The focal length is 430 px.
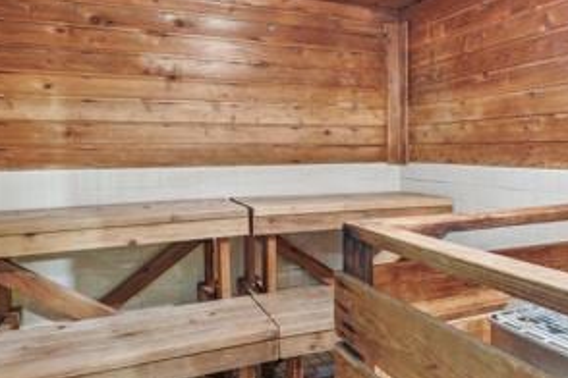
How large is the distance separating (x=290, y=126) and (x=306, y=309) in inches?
46.2

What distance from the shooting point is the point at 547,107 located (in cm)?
215

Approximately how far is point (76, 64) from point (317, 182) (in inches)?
64.3

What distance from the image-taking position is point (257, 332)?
181cm

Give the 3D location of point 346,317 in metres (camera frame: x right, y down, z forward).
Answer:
(0.17, 0.34, 1.27)

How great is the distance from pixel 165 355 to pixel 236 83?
1.56 m

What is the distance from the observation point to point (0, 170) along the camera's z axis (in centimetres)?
215

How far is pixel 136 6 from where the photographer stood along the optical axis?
225 cm

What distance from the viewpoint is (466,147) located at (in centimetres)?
263

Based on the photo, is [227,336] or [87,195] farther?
[87,195]

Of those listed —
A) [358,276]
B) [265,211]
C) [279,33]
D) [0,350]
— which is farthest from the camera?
[279,33]

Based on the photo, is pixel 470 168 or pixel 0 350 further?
pixel 470 168

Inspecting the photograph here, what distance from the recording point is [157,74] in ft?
7.80

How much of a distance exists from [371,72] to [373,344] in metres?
2.17

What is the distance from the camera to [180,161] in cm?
252

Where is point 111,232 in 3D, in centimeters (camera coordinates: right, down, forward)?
(-79, 18, 193)

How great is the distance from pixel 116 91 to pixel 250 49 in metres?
0.84

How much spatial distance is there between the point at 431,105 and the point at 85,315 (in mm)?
2354

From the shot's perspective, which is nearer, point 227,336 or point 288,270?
point 227,336

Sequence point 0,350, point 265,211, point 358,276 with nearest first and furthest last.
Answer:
point 358,276
point 0,350
point 265,211

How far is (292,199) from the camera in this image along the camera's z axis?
8.33ft

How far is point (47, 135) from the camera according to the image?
221 cm

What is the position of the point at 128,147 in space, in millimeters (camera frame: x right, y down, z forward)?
(-902, -252, 2396)
